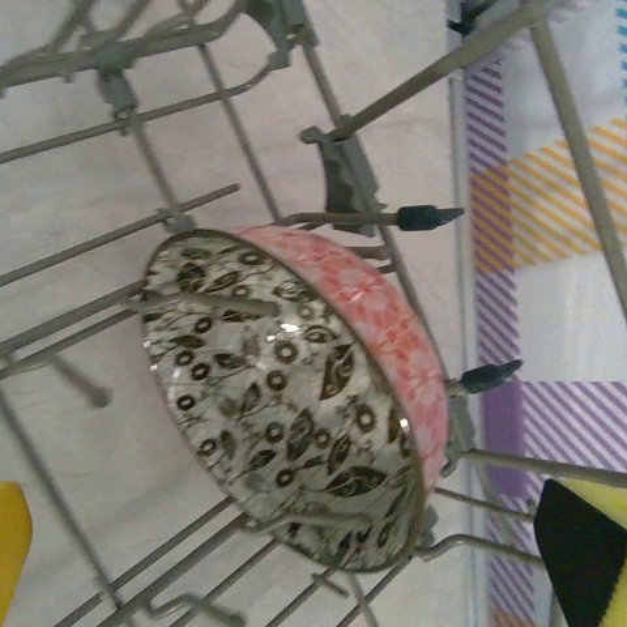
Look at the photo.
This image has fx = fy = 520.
the red-orange bowl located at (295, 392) distance (gripper tips) (inches)	4.6
fingers to the dish rack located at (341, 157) forward along the gripper's pointing direction (inches)	5.4
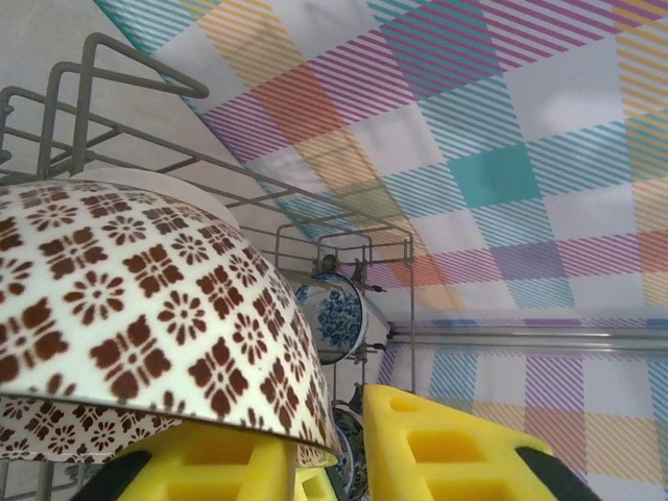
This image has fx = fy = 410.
the brown-and-white flower-patterned ceramic bowl located at (158, 303) distance (gripper tips) (inches)	1.9
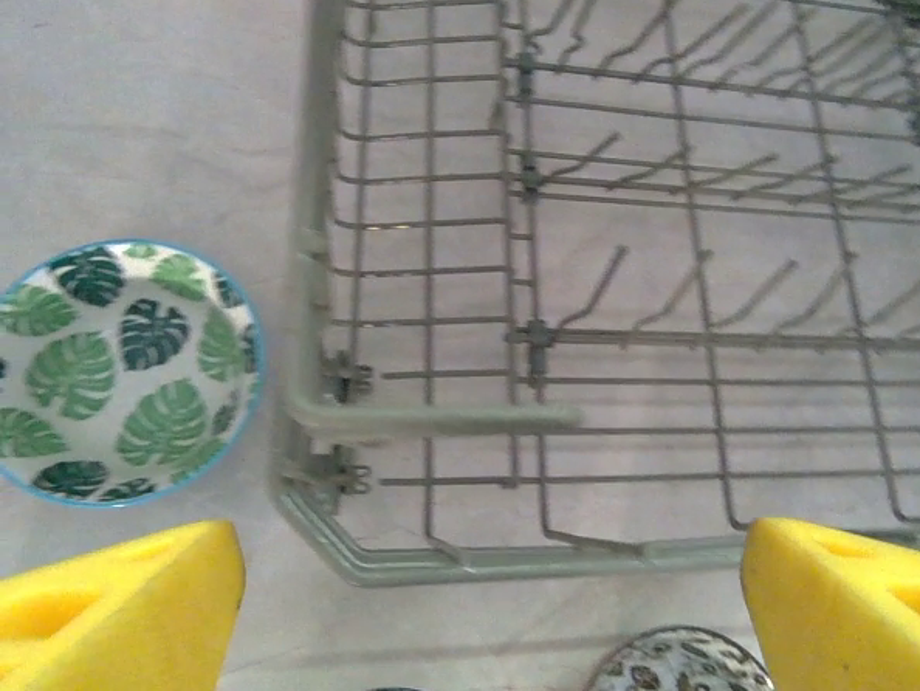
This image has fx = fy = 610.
the green leaf-patterned bowl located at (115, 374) distance (gripper tips) (inches)	11.4
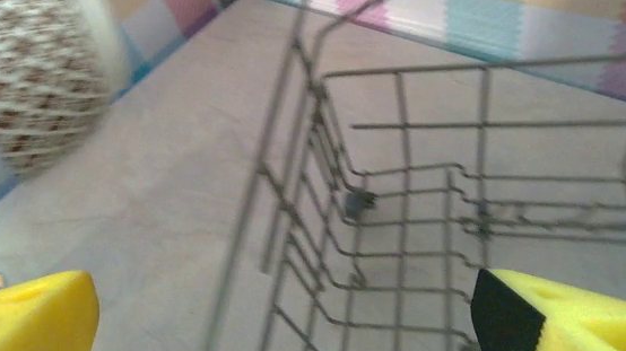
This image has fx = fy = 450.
the brown bowl located at (24, 69) distance (gripper tips) (inches)	5.5
